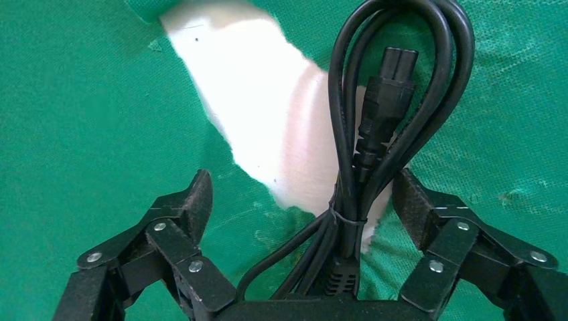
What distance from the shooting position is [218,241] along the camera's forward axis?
0.212 meters

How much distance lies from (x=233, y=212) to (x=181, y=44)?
11.1 centimetres

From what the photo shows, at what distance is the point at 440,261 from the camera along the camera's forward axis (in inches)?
3.40

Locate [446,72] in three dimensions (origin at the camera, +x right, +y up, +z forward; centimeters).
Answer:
(6.5, 3.7, 11.6)

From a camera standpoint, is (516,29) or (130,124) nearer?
(516,29)

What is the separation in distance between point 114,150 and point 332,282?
0.174 meters

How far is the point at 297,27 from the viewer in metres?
0.152

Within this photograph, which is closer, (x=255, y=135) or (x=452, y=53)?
(x=452, y=53)

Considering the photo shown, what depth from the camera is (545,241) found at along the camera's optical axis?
0.156 meters

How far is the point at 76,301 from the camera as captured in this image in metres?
0.077

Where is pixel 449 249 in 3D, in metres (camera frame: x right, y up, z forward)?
(0.052, -0.027, 0.092)

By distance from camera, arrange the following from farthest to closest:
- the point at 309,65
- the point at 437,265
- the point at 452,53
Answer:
the point at 309,65 → the point at 452,53 → the point at 437,265

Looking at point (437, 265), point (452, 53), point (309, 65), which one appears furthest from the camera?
point (309, 65)

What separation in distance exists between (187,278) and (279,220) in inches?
4.46

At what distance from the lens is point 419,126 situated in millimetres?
125

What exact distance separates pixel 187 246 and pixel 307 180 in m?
0.098

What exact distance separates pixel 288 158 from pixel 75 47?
0.160 meters

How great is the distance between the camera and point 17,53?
8.04 inches

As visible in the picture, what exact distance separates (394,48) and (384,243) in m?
0.114

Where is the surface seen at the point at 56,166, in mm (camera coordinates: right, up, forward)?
(-181, -2, 229)

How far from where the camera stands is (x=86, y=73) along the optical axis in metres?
0.196

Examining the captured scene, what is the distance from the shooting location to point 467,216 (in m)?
0.113

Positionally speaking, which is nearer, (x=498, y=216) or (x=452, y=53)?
(x=452, y=53)
